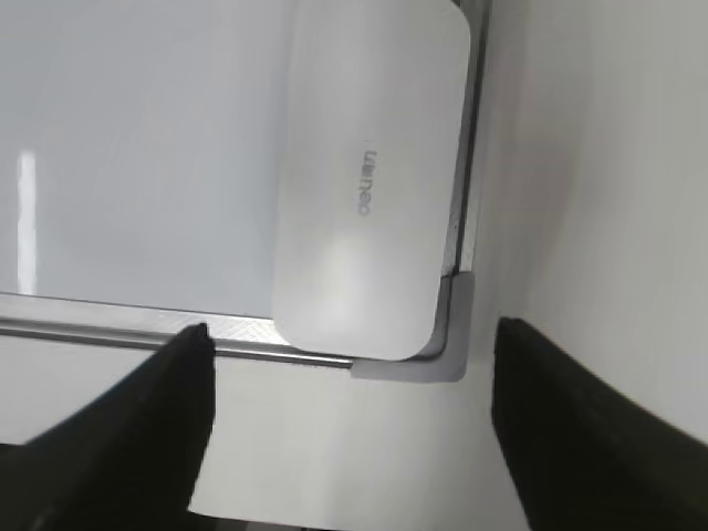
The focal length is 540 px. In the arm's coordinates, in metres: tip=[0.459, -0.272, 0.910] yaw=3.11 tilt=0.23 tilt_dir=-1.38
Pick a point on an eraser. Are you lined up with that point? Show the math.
Eraser: pixel (371, 183)
Where the gripper would land: (358, 261)
Offset right in the picture ≈ 0.005 m
Offset up in the picture ≈ 0.030 m
Picture right, in the arm's axes = (cos(yaw), sin(yaw)) = (cos(3.11), sin(3.11)) = (-1.000, 0.032)
Picture up, in the arm's axes = (-sin(yaw), cos(yaw)) = (-0.032, -1.000)
Move = offset right · picture right + offset up · picture up = 0.005 · (-1.000, 0.032) + 0.030 · (-0.032, -1.000) = (-0.006, -0.030) m
Goal = tip + move = (0.459, -0.272) + (-0.006, -0.030) = (0.453, -0.302) m
Distance to move = √((-0.006)² + (-0.030)²) = 0.031 m
Lined up (within 0.02 m)? 0.031 ≥ 0.02, so no
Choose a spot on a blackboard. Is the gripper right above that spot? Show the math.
Blackboard: pixel (134, 145)
Where the gripper would land: (358, 261)
Offset right in the picture ≈ -0.095 m
Offset up in the picture ≈ 0.044 m
Picture right, in the arm's axes = (cos(yaw), sin(yaw)) = (cos(3.11), sin(3.11)) = (-1.000, 0.032)
Picture up, in the arm's axes = (-sin(yaw), cos(yaw)) = (-0.032, -1.000)
Move = offset right · picture right + offset up · picture up = -0.095 · (-1.000, 0.032) + 0.044 · (-0.032, -1.000) = (0.094, -0.047) m
Goal = tip + move = (0.459, -0.272) + (0.094, -0.047) = (0.553, -0.319) m
Distance to move = √(0.094² + (-0.047)²) = 0.105 m
Lined up (within 0.02 m)? 0.105 ≥ 0.02, so no
